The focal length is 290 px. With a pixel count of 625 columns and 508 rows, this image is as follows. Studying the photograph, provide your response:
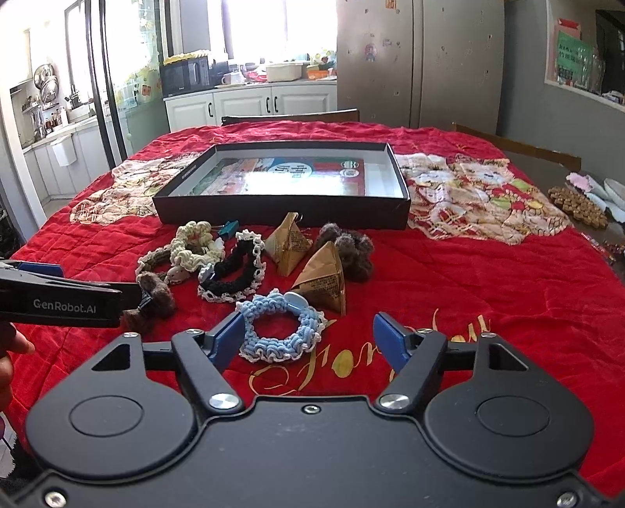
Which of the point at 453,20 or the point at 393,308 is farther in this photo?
the point at 453,20

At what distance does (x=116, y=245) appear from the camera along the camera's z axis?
1.057ft

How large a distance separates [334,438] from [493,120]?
68.15 inches

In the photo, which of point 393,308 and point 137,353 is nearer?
point 137,353

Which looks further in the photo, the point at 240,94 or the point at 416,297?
the point at 240,94

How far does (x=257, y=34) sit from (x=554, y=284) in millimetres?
2546

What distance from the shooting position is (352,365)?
18.9 centimetres

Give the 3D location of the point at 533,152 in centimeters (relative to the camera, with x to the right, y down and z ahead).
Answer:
(71.0, -30.1, 69.5)

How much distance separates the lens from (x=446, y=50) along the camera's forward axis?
43.85 inches

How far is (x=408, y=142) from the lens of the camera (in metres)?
0.576

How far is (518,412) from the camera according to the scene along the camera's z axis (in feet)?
0.141

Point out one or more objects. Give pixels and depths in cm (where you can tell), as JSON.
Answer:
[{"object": "black scrunchie", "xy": [234, 274], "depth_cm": 26.9}, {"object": "blue scrunchie", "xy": [282, 330], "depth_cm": 21.6}, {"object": "brown fuzzy clip", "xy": [156, 290], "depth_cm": 21.9}, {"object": "open black box", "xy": [281, 213]}, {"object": "red quilt", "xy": [488, 281], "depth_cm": 24.8}]

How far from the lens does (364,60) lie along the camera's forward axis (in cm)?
124.7

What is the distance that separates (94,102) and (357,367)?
2112 millimetres

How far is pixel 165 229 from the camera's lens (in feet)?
1.147

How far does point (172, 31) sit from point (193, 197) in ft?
8.336

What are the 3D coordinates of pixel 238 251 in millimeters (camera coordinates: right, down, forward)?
(-70, 5, 275)

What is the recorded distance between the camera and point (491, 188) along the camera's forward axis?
411 millimetres
